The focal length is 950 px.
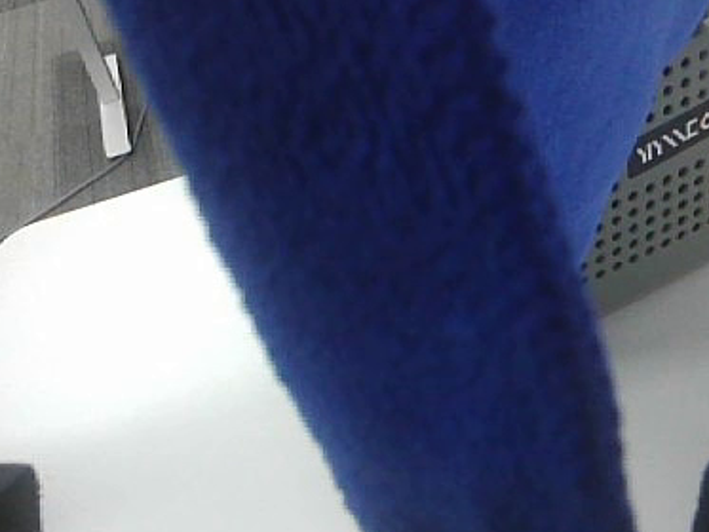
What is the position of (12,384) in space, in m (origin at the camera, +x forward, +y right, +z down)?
(0.585, -0.209, 0.073)

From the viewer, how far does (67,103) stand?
230.2 cm

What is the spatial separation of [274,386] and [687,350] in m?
0.219

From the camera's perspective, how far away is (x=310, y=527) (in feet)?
1.472

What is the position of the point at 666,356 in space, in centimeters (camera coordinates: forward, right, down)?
(47.9, 15.7, 4.6)

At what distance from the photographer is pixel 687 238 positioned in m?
0.496

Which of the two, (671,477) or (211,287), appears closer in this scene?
(671,477)

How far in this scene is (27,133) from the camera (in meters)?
2.216

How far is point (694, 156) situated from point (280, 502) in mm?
262

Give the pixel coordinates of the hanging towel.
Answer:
[403, 242]

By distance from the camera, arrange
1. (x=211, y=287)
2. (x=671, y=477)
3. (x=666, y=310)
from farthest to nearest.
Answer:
(x=211, y=287) → (x=666, y=310) → (x=671, y=477)

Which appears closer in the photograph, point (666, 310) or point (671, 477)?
point (671, 477)

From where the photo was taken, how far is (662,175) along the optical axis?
456mm

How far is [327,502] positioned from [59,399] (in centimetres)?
19.6

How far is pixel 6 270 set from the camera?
688mm

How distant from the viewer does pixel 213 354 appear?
0.562 metres

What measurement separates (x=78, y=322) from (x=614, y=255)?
0.343 meters

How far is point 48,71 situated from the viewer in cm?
247.0
